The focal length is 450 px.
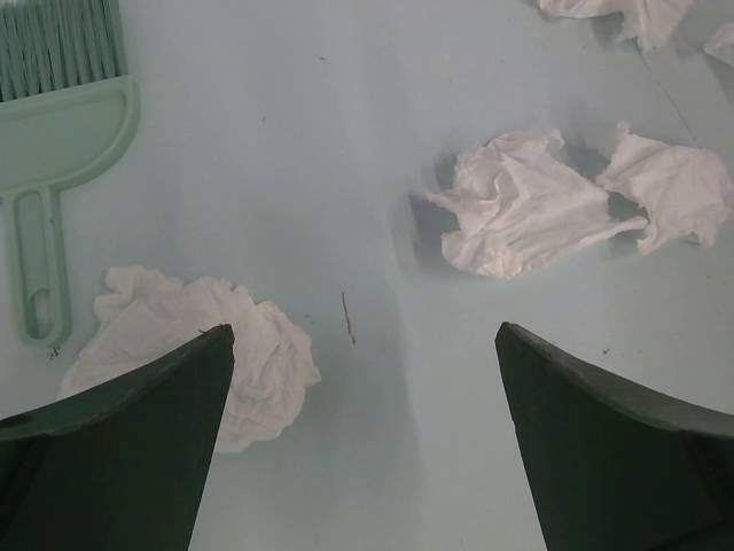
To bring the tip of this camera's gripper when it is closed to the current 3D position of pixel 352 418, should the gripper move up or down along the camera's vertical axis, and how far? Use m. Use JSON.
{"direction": "down", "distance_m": 0.045}

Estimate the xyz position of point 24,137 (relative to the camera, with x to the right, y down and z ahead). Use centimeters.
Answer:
(-18.0, -7.4, 23.1)

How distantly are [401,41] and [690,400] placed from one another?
23.1cm

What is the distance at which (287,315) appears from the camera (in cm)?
21.1

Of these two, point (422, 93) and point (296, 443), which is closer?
point (296, 443)

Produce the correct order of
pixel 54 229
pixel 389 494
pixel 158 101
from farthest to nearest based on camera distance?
pixel 158 101
pixel 54 229
pixel 389 494

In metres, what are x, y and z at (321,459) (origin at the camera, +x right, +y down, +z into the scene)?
(-0.022, 0.079, 0.196)

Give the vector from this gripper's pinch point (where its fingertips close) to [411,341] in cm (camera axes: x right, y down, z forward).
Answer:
(2.0, 1.1, 5.9)

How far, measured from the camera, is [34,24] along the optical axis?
0.801ft

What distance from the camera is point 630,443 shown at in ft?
0.24

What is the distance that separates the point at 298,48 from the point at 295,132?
52 millimetres

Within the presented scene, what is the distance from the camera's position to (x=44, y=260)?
0.708ft

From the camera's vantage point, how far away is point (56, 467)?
0.06 metres

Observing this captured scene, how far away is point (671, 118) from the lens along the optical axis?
237 mm

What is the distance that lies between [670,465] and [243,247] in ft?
0.63

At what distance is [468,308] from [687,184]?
120 mm

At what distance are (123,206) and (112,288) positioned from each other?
0.04 metres

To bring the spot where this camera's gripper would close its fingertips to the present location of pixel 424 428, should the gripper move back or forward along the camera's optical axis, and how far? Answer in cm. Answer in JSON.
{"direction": "forward", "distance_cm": 5.0}

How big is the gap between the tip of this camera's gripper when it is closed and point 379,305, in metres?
0.06

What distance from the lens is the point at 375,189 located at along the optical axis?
22.6 centimetres

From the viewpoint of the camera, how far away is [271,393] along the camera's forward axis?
202 millimetres

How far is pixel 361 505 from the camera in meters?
0.19

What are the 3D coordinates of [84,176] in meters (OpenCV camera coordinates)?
(-0.145, -0.052, 0.224)

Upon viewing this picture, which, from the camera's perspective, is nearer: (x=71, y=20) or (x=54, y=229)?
(x=54, y=229)

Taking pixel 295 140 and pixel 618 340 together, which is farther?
pixel 295 140

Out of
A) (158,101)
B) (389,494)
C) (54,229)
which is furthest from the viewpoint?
(158,101)

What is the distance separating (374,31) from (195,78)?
0.335 ft
